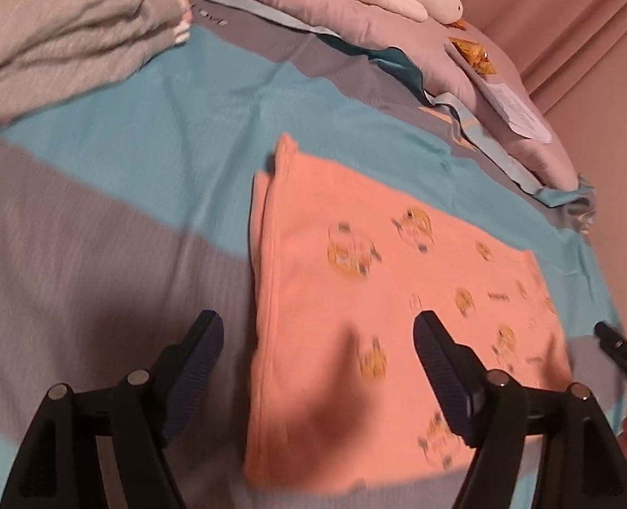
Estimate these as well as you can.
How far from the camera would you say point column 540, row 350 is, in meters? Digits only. 0.267
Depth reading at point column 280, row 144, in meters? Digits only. 0.224
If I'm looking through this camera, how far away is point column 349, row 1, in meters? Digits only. 0.391
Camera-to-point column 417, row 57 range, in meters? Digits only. 0.409
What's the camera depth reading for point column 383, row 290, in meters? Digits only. 0.208
